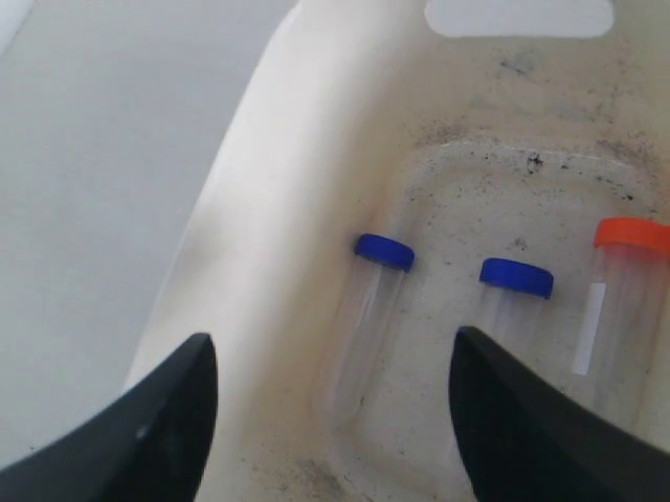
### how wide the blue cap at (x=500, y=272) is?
1.3 centimeters

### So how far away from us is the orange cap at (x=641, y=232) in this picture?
23.4 centimeters

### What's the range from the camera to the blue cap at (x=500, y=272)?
25.5 centimeters

